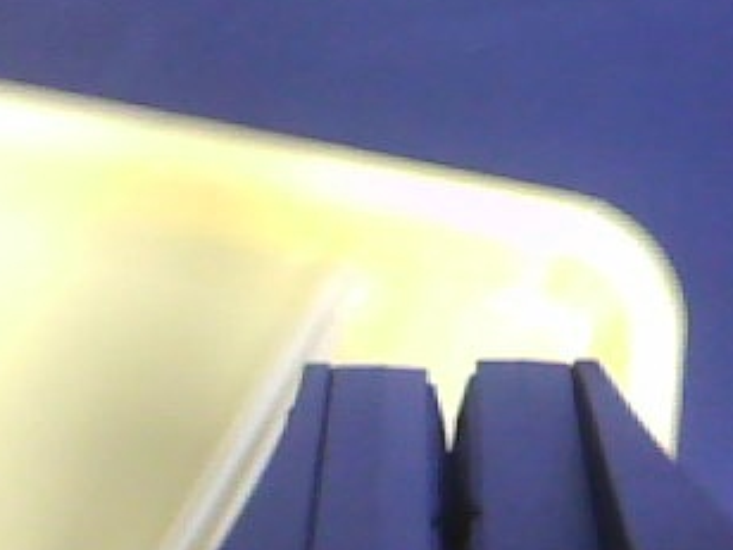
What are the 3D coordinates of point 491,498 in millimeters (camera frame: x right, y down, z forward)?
(10, 18, 95)

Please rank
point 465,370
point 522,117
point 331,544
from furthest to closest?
1. point 522,117
2. point 465,370
3. point 331,544

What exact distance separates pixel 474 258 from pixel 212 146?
0.276 feet

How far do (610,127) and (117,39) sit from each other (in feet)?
0.558

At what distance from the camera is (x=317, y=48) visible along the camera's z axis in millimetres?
400

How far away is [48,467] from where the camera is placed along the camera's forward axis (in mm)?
348

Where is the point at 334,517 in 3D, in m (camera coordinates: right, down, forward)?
(-0.002, 0.018, 0.091)

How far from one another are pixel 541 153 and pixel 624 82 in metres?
0.042

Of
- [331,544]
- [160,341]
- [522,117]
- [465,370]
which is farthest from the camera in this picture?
[522,117]

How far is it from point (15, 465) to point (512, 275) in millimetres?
151

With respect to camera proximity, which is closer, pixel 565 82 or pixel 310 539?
pixel 310 539

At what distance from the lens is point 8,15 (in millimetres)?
405

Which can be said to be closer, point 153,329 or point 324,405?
point 324,405

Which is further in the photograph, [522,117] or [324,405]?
[522,117]

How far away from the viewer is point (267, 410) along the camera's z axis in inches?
13.77

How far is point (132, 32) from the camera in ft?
1.321

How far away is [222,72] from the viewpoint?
396mm

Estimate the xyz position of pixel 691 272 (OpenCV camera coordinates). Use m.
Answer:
(0.103, 0.000, 0.369)

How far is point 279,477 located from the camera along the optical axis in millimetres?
97

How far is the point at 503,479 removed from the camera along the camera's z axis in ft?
0.319

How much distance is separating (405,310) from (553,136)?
7.9 cm

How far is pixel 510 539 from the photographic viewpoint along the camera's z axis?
91 millimetres
